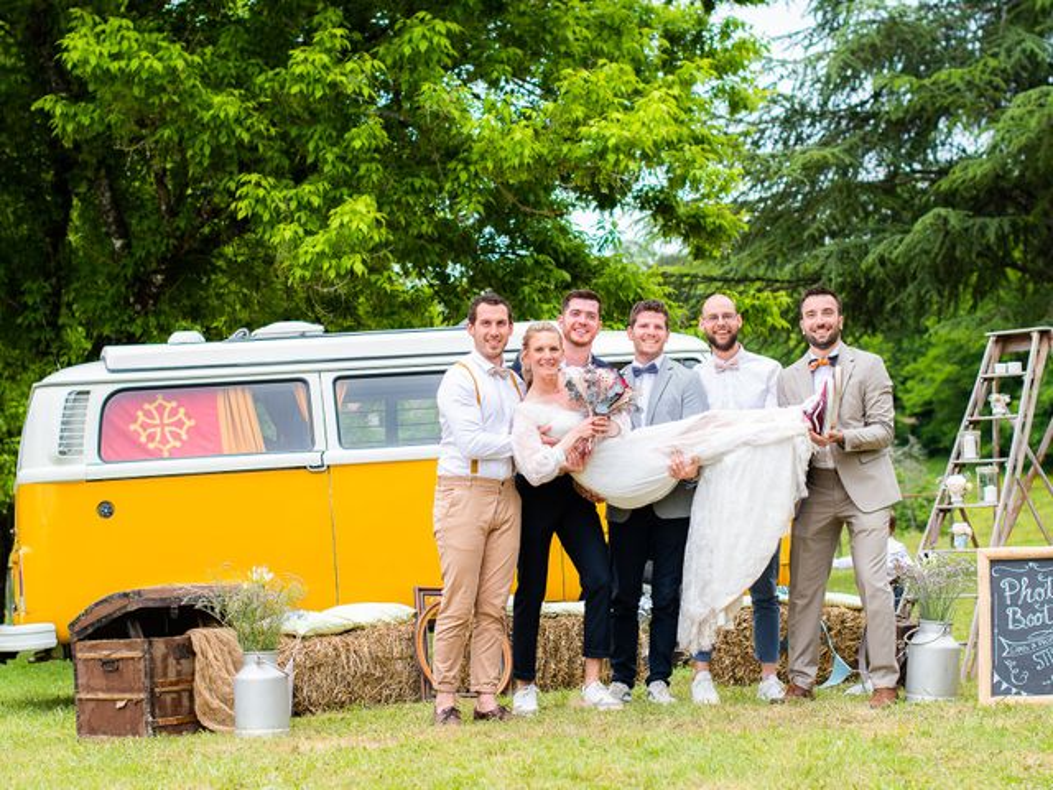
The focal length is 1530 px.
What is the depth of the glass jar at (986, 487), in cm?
991.4
